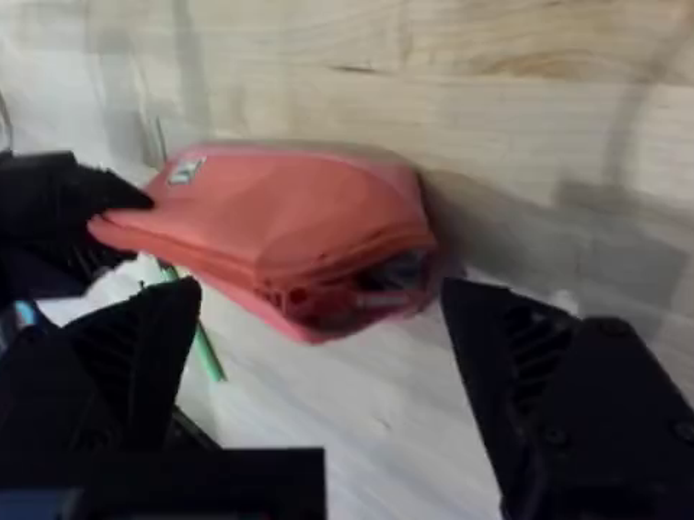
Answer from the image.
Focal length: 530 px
I want to know how far the point at (495,191) is from the camera. I need it in meters.
0.231 m
Is the point at (46,428) nearer the camera than the point at (62,288) is? Write 1 for yes and 0 for no.
1
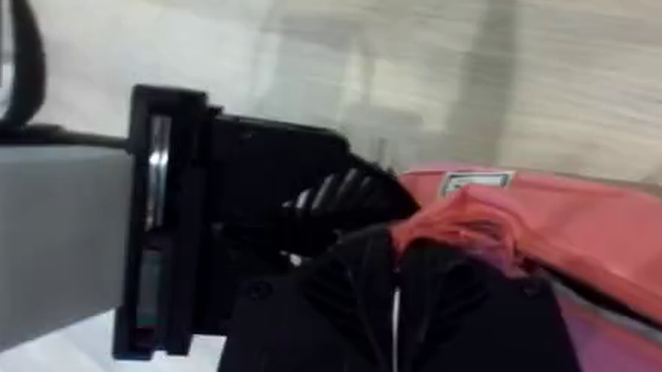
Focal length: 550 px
I want to know how far the point at (211,133) is from the camera. I need it in meters.
0.210 m
Is the point at (171,123) nearer the camera than the point at (199,65) is? Write 1 for yes and 0 for no.
1
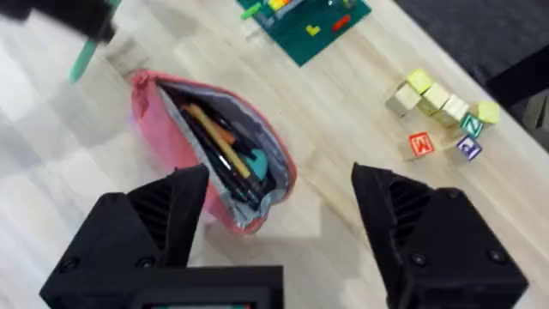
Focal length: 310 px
I want to know how far the point at (337,221) is from the camera. I need it in meters.
0.410 m
Is the point at (208,233) nearer the camera than the point at (232,106) is? Write 1 for yes and 0 for no.
0
